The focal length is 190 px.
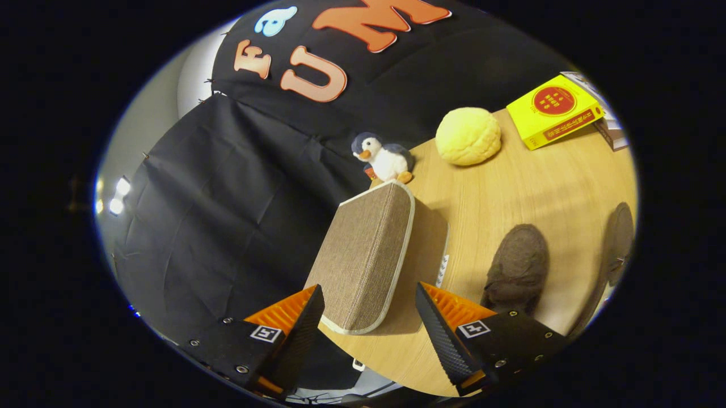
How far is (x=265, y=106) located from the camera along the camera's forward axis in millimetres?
791

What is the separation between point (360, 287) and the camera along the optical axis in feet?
0.699

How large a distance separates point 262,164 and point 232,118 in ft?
1.555

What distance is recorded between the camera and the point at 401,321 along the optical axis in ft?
0.770

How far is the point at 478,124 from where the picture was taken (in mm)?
290

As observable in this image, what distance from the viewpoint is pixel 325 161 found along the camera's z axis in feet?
3.180

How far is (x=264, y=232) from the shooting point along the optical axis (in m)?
0.796

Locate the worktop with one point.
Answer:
(544, 187)

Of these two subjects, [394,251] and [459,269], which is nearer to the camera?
[394,251]

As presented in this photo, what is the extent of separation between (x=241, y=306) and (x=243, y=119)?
3.961 ft

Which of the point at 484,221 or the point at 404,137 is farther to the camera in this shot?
the point at 404,137

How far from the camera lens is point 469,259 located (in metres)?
0.281

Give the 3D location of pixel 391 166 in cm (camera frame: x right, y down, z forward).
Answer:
(7.0, -15.3, 54.0)

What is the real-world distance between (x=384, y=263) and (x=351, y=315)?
91mm

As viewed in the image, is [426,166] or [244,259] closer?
[426,166]

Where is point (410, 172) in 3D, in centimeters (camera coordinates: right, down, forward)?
(13.7, -14.4, 57.7)

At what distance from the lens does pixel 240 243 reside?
72.0 centimetres

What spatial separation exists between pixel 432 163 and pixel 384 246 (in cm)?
38.7
